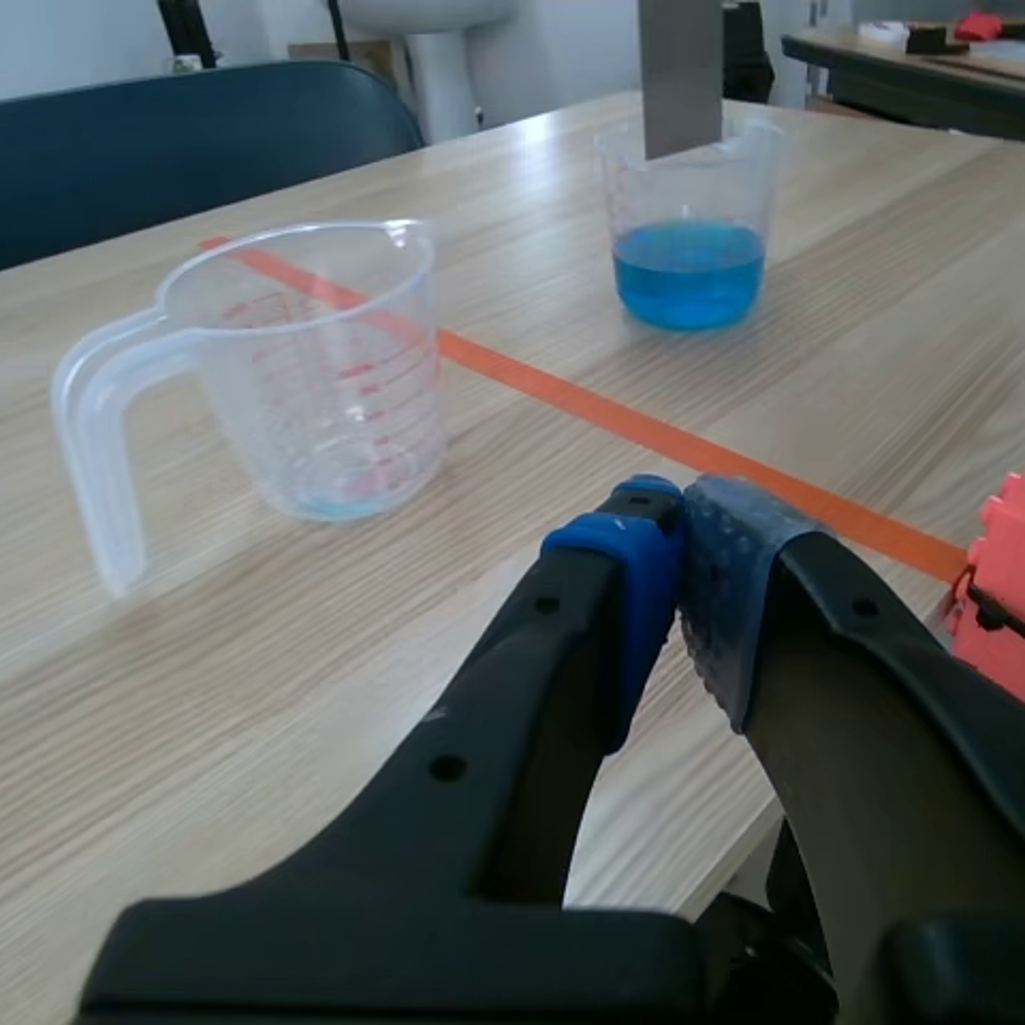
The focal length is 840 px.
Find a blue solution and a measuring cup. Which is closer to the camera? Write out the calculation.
Blue solution: pixel (690, 276), depth: about 40.5 cm
Measuring cup: pixel (302, 325), depth: about 25.1 cm
Compare the depths: 25.1 < 40.5
Closer: measuring cup
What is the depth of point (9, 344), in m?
0.444
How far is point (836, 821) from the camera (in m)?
0.093
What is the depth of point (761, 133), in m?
0.413
